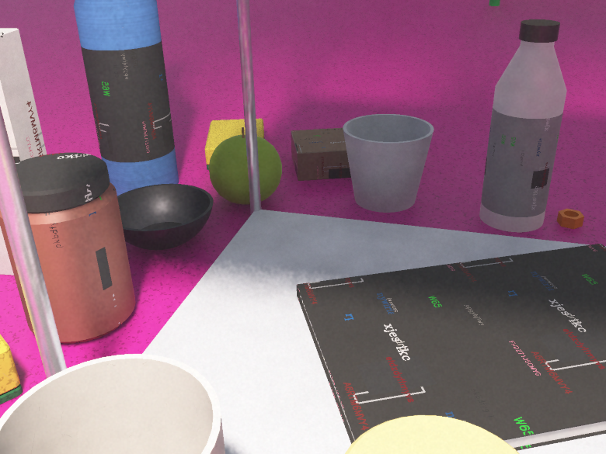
Q1. Checking: how far is the bowl at (163, 214) from my camera right now?
A1. 23.1 in, roughly.

Q2. Checking: how far is point (396, 379) from my camera right now?
A2. 14.3 in, roughly.

Q3. Checking: how far is the nut at (570, 218) from my camera right now?
A3. 22.0 in, roughly.

Q4. Checking: how far is point (488, 267) from my camera right now?
A4. 18.5 in, roughly.

Q5. Checking: how far is the bottle at (524, 132) from my camera right now?
A5. 20.3 in, roughly.

